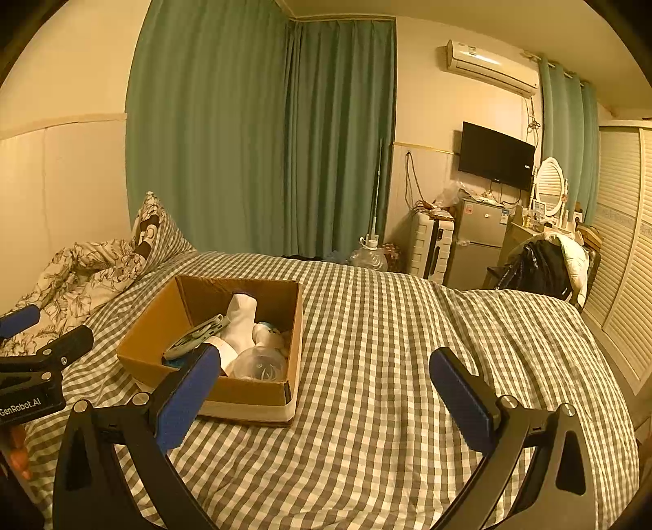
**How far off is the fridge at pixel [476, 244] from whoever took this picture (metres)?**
About 1.390 metres.

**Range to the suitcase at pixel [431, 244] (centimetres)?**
It's 144.9 centimetres away.

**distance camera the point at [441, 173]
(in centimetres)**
157.5 centimetres.

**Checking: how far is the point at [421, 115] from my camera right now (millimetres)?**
The camera is 1458 millimetres from the point at [421, 115].

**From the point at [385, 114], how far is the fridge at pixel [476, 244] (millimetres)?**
They're about 1148 millimetres apart.

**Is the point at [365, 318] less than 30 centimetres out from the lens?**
no

